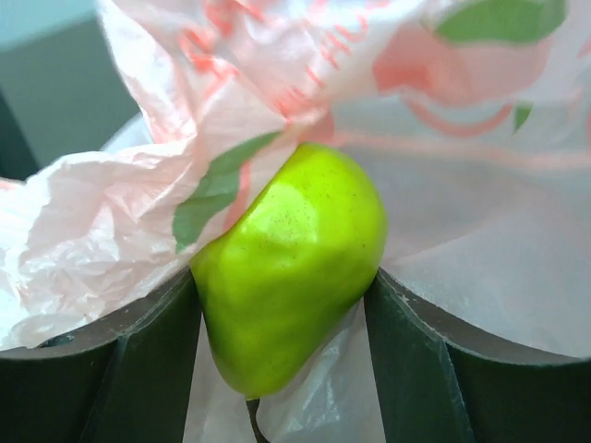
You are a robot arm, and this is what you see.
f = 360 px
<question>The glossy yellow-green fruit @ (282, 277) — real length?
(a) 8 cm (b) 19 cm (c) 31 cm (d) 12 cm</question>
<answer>a</answer>
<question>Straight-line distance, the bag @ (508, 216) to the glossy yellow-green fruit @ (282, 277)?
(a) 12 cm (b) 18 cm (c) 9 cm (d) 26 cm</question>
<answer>b</answer>
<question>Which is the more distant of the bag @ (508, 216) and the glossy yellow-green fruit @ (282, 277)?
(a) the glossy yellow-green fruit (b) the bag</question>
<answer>b</answer>
